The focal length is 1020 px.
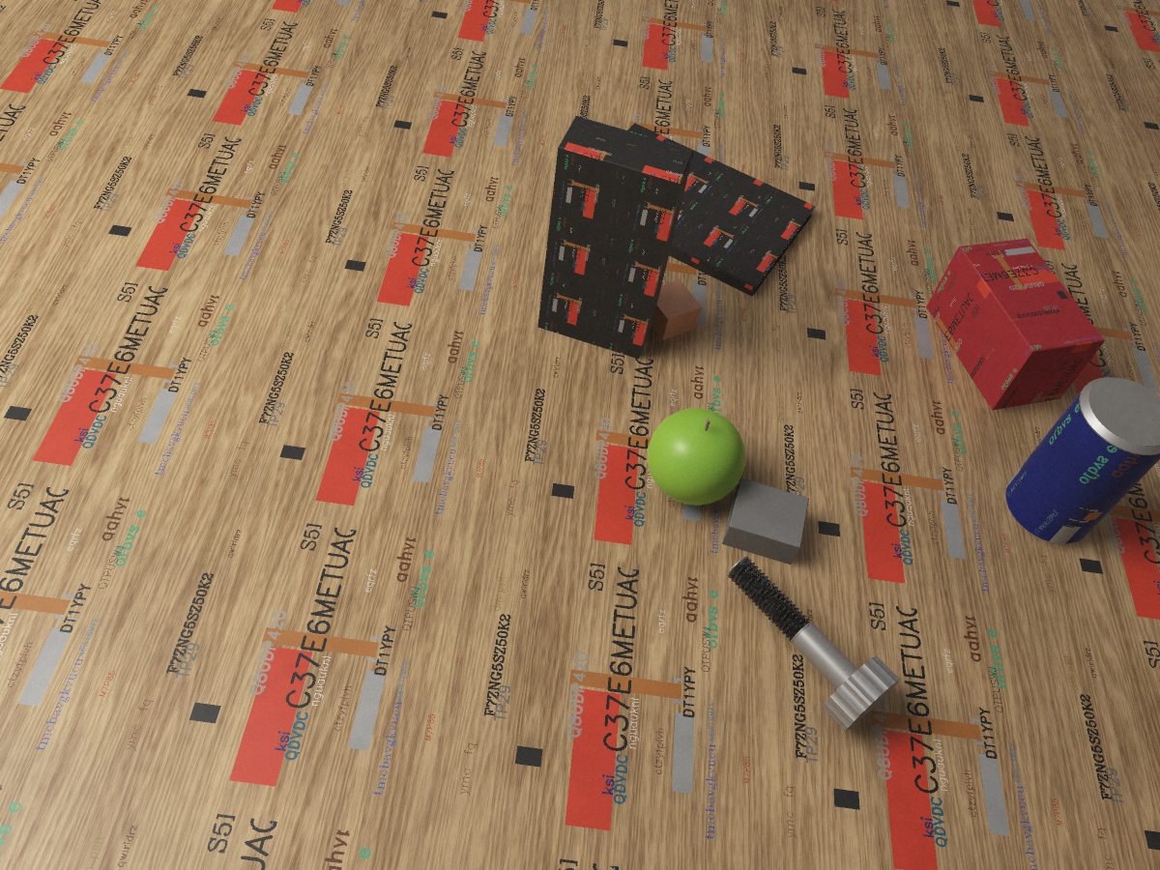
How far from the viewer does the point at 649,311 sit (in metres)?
0.779

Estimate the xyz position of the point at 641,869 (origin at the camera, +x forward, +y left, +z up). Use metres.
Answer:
(0.585, -0.035, -0.250)

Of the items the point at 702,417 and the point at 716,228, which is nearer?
the point at 702,417

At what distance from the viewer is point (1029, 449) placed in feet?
2.663

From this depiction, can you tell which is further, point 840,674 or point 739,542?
point 739,542

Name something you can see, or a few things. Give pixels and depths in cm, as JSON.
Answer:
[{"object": "box", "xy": [610, 234], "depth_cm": 73.3}, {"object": "bolt", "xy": [819, 650], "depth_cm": 64.7}]

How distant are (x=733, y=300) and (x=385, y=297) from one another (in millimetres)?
296

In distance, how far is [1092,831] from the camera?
2.060ft

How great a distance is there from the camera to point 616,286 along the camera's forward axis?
2.526 ft

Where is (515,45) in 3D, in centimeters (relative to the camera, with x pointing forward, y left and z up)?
(107.3, 6.8, 41.1)

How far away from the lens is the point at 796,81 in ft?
3.579

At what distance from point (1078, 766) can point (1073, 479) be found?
0.622 ft

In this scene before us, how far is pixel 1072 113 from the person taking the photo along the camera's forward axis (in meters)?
1.113

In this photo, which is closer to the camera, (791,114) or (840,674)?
(840,674)

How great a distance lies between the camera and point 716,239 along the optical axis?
905mm

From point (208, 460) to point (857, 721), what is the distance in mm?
477

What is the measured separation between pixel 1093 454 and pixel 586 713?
379 mm

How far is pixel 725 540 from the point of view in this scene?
72.0cm
